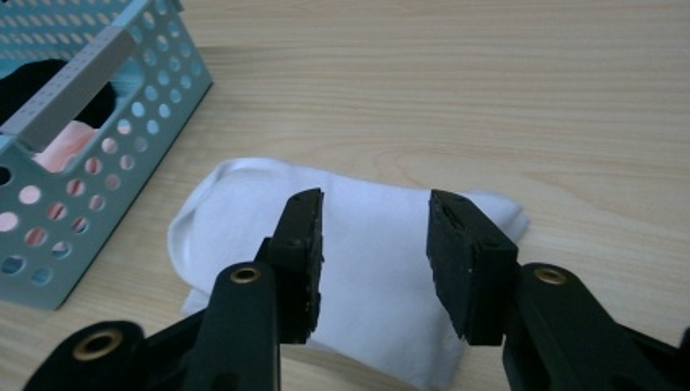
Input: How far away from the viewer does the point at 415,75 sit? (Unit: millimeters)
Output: 247 mm, roughly.
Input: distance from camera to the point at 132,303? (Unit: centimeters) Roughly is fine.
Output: 19 cm.
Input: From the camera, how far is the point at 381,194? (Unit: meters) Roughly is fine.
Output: Maybe 0.18 m.
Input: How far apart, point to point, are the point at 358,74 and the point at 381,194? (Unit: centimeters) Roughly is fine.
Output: roughly 12 cm
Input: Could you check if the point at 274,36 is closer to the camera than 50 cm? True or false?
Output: True
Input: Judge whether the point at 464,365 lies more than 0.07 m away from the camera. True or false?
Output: True
